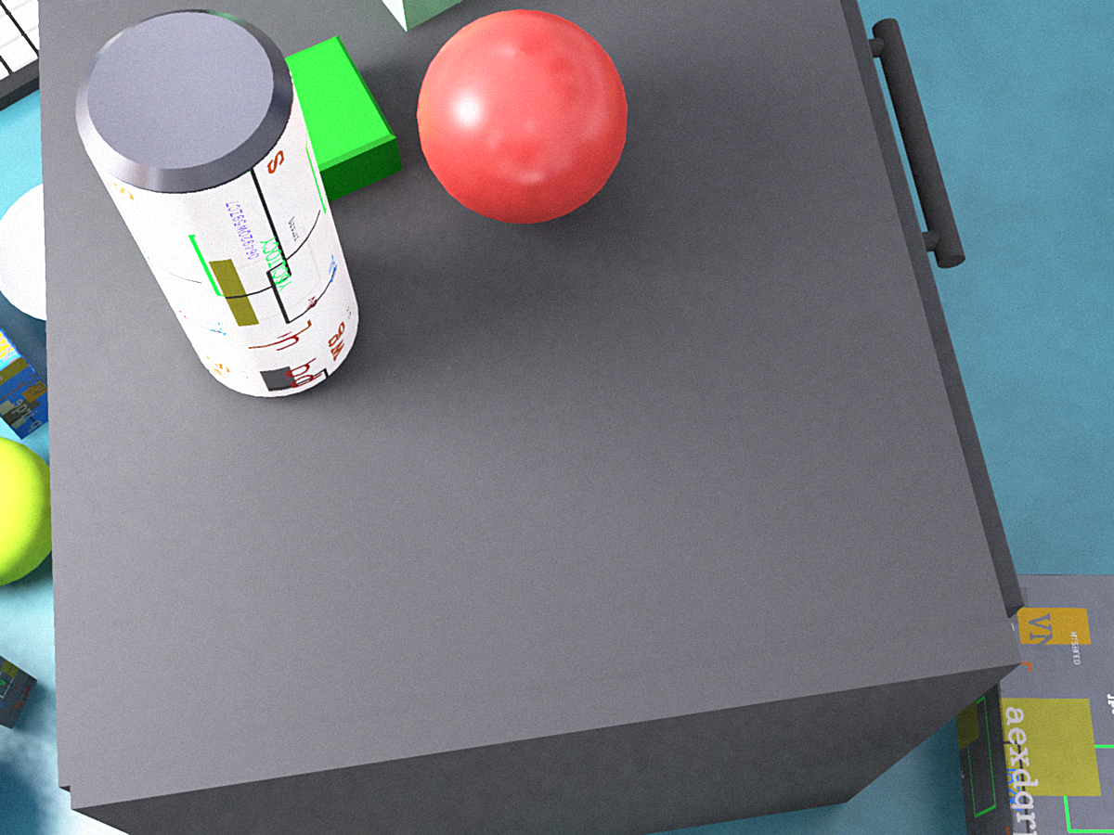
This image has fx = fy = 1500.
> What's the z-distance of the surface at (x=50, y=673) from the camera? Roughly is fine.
Approx. 0.75 metres
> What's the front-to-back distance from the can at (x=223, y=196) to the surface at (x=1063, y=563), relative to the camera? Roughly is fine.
Approx. 0.40 metres
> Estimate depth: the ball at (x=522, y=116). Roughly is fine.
Approx. 0.45 metres
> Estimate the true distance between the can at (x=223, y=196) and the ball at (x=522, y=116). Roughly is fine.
Approx. 0.11 metres
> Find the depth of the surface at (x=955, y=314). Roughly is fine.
Approx. 0.82 metres
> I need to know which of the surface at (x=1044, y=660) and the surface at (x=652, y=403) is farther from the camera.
The surface at (x=1044, y=660)
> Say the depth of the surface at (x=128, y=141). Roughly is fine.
Approx. 0.36 metres
